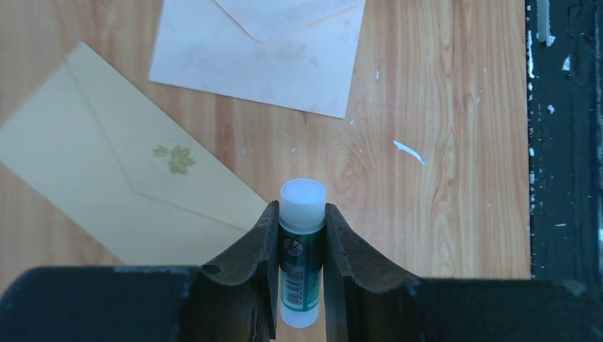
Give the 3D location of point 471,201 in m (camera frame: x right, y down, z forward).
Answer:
(0.145, 0.024, 0.269)

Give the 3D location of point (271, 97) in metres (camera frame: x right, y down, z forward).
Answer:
(-0.029, -0.062, 0.252)

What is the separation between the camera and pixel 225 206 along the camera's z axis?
0.25 meters

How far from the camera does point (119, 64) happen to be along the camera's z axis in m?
0.24

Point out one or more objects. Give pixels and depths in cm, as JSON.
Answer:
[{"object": "green-bodied glue stick", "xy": [301, 249], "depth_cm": 12.1}]

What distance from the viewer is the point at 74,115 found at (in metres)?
0.24

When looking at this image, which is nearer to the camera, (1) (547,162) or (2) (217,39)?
(2) (217,39)

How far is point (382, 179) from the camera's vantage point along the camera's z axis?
262 mm

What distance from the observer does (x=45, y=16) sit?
0.24m

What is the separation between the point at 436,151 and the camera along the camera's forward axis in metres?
0.27

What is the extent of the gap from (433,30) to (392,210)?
6.31 inches

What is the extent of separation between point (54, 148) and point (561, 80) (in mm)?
435

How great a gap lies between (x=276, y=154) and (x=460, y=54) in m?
0.18

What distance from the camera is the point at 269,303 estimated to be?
3.49 inches

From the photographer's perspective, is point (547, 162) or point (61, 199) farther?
point (547, 162)

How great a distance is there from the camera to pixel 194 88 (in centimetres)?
24.7

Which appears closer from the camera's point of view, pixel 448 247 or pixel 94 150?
pixel 94 150

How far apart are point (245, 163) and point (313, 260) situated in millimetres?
144
